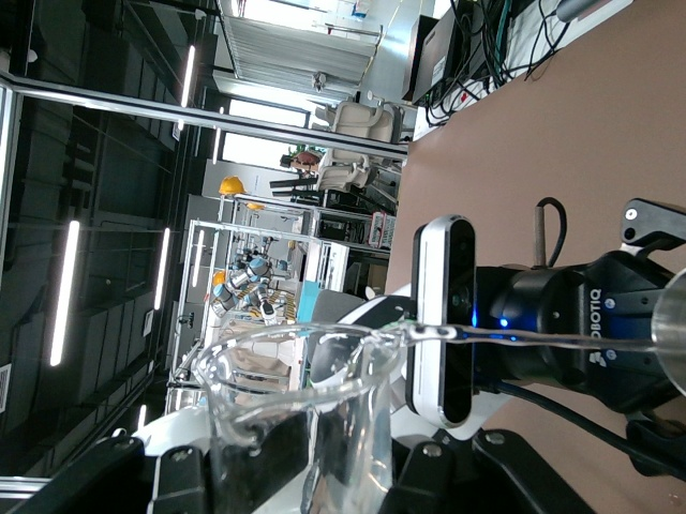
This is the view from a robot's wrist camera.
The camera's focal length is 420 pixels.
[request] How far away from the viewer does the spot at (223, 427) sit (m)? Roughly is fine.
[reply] 0.10 meters.
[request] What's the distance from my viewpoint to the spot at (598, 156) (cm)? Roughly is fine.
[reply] 49 centimeters.
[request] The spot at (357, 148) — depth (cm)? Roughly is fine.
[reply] 129 centimeters.
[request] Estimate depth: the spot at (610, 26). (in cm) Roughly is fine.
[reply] 51 centimeters.
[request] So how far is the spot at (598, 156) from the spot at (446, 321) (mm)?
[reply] 399 millimeters.
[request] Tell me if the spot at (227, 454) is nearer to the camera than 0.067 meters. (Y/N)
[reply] N.
